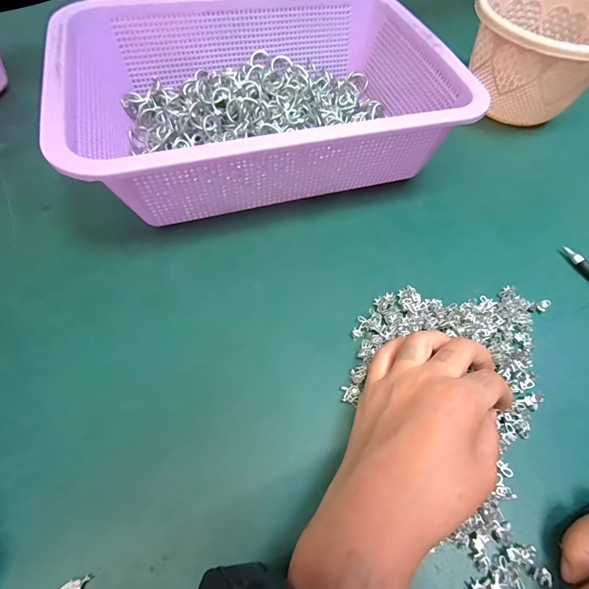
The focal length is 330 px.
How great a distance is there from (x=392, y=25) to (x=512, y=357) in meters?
0.321

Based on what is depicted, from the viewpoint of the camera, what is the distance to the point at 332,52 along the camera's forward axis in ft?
1.191

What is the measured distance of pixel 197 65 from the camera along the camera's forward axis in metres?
0.347

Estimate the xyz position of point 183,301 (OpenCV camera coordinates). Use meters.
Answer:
(-0.078, 0.006, 0.247)

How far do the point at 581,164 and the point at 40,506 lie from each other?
50.8cm

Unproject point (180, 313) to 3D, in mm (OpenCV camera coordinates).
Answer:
(-79, 14, 241)

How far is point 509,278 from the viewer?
0.845 ft

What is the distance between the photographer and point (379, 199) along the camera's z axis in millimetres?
302

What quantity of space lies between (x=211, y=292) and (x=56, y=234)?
133 millimetres

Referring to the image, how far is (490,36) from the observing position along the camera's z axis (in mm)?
316

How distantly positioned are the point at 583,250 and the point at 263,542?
0.327 meters

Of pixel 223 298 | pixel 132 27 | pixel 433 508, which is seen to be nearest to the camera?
pixel 433 508

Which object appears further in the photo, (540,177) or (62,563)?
(540,177)

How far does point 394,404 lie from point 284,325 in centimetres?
9.9

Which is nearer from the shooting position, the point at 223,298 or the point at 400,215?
the point at 223,298

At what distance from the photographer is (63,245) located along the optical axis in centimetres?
27.1

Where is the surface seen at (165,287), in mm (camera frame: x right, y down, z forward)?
(-93, -5, 253)

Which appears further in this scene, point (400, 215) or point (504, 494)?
point (400, 215)

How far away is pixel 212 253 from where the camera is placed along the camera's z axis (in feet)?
0.873

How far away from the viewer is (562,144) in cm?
34.6

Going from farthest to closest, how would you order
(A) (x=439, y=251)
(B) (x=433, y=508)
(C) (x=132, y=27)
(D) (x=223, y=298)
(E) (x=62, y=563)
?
(C) (x=132, y=27), (A) (x=439, y=251), (D) (x=223, y=298), (E) (x=62, y=563), (B) (x=433, y=508)

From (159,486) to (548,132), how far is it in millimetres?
480

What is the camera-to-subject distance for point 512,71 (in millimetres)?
312
